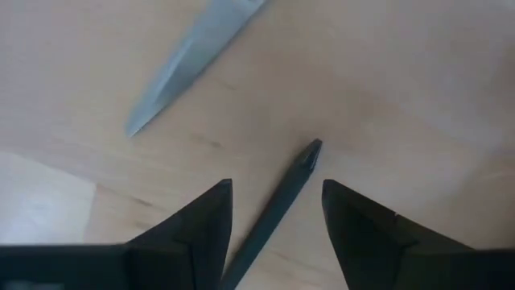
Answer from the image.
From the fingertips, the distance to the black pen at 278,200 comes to 1.7 cm.
